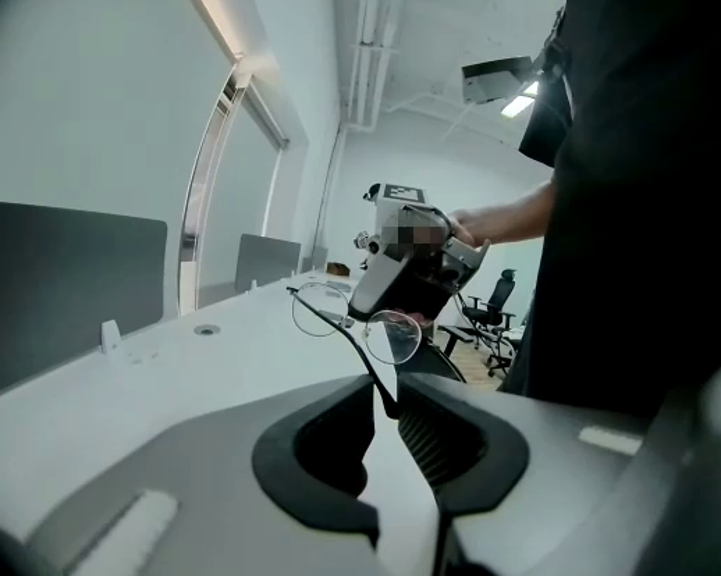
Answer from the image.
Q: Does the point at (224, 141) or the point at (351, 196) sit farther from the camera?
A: point at (351, 196)
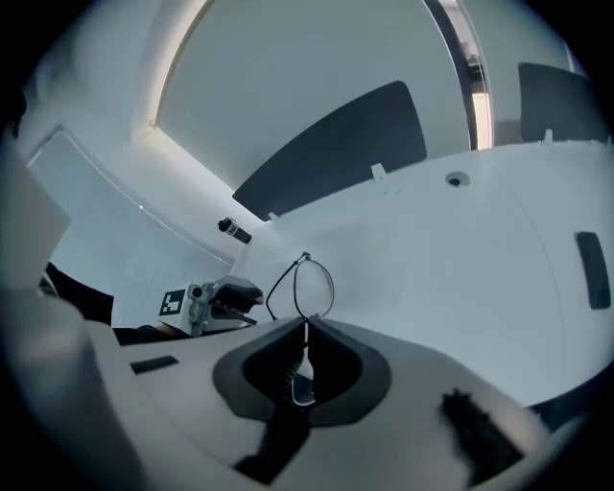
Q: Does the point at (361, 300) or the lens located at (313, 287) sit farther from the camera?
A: lens located at (313, 287)
